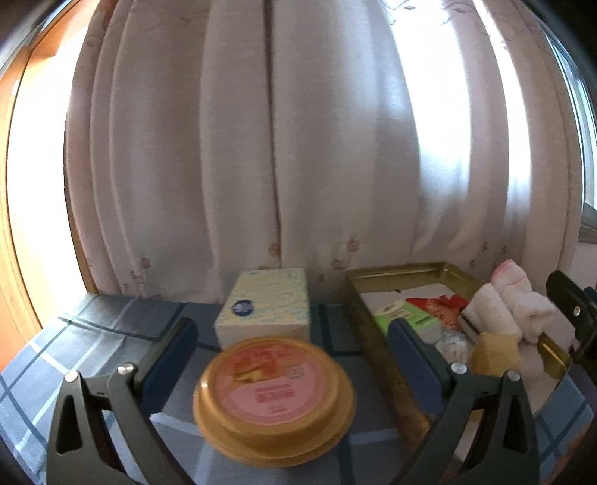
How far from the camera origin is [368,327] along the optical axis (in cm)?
21.7

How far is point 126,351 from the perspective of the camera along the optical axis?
21.1cm

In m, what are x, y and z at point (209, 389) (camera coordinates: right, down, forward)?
(-0.057, 0.092, 0.130)

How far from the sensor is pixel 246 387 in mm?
134

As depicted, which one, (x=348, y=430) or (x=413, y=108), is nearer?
(x=348, y=430)

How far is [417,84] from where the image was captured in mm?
216

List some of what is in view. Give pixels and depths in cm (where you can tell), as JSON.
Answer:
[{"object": "round yellow tub", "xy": [274, 395], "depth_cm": 12.9}, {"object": "gold metal tray", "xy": [403, 269], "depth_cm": 32.3}, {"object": "green packet", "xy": [405, 313]}, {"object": "pale tissue box", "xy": [267, 306], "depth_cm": 23.0}, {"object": "blue checked tablecloth", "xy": [93, 328]}, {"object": "yellow sponge", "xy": [494, 353]}]

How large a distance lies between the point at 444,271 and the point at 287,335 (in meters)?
0.292

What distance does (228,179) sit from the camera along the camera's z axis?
0.856 feet

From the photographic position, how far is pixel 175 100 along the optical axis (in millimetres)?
216

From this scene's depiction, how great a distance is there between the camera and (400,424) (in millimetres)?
131

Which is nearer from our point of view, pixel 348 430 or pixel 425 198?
pixel 348 430

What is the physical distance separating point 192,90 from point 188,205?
0.158m

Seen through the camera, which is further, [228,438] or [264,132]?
[264,132]

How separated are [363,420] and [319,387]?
0.065 meters

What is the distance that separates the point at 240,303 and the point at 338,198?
0.172 meters

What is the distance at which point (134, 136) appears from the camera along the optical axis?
0.703 ft

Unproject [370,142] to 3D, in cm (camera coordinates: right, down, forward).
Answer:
(9.3, -13.7, 23.9)
